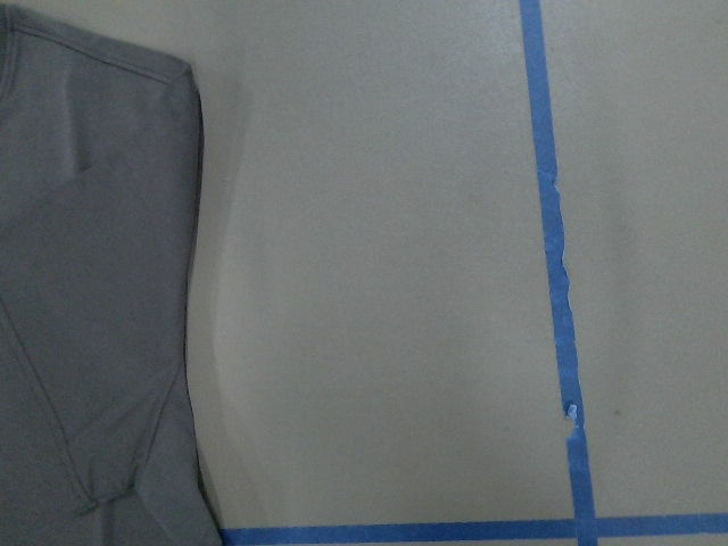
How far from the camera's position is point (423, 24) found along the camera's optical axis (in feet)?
0.930

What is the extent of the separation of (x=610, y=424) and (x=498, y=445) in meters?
0.056

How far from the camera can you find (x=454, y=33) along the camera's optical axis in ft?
0.921

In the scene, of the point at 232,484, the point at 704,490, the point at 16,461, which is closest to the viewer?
the point at 704,490

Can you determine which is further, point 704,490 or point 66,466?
point 66,466

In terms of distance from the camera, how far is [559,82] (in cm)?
27.1

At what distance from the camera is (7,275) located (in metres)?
0.323

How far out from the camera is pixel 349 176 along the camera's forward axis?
289mm

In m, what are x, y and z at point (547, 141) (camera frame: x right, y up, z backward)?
(0.094, 0.067, -0.272)

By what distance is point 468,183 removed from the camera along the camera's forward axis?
0.278 m

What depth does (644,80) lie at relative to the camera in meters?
0.264

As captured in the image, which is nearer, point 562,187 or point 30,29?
point 562,187

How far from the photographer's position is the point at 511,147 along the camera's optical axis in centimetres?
27.5

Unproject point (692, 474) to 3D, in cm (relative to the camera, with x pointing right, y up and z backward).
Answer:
(16.1, -10.0, -25.8)

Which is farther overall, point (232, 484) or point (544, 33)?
point (232, 484)

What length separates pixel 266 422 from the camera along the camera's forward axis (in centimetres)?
29.5

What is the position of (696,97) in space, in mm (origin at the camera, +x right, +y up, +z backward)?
(164, 86, -260)

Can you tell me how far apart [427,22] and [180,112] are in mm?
148

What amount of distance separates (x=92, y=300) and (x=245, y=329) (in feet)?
0.311

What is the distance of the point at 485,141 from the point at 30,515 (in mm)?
347

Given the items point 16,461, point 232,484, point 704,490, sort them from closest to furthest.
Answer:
point 704,490
point 232,484
point 16,461

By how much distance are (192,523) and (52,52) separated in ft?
0.957

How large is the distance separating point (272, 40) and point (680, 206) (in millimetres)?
234
